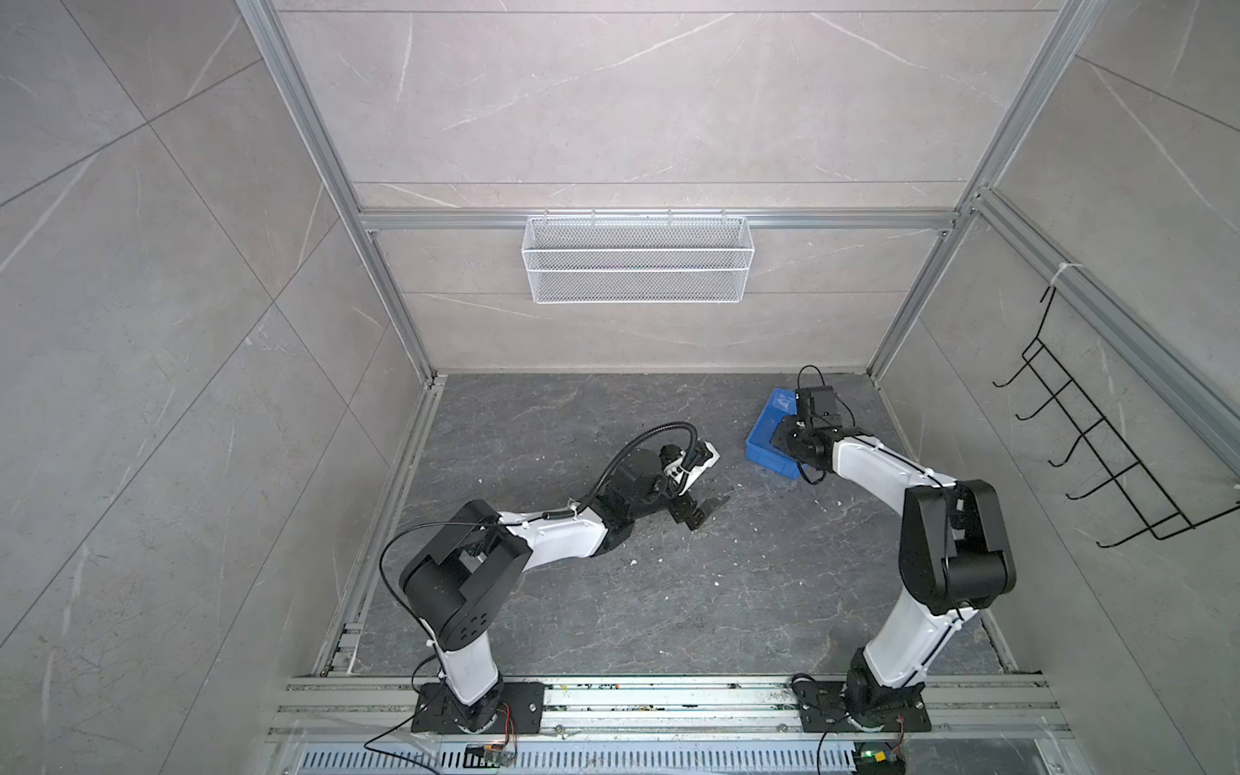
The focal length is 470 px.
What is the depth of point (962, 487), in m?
0.52
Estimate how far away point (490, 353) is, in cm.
122.8
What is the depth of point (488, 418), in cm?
114.1
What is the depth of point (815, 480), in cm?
81.1
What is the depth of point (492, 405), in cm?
116.7
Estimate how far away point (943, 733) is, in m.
0.73
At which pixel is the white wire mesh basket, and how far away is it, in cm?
(700, 267), 90.0 cm
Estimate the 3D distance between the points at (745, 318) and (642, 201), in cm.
38.6
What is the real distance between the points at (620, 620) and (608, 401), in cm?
52.6
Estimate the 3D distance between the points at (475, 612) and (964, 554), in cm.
51.7
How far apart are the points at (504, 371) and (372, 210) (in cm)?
47.0
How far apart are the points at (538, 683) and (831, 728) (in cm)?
45.4
